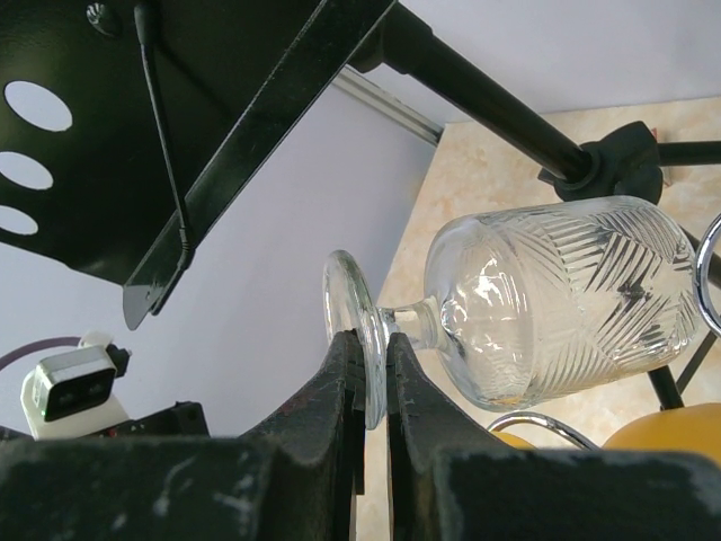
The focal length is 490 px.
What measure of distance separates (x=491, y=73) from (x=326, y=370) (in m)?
0.636

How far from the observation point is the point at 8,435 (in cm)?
37.4

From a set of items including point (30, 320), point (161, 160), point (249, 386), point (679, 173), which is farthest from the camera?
point (249, 386)

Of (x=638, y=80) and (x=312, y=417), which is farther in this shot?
(x=638, y=80)

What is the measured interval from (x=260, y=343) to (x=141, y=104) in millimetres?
731

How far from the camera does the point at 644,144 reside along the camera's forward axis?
238 mm

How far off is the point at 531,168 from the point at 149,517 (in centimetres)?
70.9

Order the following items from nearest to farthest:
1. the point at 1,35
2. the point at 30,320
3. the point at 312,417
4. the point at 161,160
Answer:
the point at 312,417
the point at 1,35
the point at 161,160
the point at 30,320

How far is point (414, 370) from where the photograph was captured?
0.108m

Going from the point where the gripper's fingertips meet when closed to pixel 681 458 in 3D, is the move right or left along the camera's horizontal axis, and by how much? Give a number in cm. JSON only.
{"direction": "right", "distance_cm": 1.7}

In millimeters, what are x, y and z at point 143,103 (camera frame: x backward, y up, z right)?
(-181, 61, -79)

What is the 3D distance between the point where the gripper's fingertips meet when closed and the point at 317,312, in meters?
0.775

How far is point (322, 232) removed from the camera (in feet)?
2.930

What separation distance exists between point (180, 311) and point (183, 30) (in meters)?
0.710

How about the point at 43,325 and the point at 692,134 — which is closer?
the point at 692,134

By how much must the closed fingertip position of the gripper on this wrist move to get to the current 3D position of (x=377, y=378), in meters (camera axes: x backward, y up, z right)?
(0.031, -0.005, -0.001)

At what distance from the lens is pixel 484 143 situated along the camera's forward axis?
78.0cm

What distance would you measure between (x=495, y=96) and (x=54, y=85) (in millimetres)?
174

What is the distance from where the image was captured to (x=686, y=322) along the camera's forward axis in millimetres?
141

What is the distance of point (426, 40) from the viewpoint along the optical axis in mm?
195

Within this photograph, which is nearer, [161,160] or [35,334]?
[161,160]

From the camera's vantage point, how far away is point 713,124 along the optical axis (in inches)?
18.58

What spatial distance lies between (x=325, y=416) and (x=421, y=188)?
0.837 metres

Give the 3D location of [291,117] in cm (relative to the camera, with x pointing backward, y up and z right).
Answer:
(-14.3, 4.4, -2.0)

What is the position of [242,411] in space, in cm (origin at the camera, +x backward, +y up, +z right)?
(-89.1, -25.5, -21.1)

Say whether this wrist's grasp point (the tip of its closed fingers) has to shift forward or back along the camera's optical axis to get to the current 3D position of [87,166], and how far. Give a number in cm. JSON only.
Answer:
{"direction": "forward", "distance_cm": 6.4}

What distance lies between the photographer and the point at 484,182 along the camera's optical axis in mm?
750
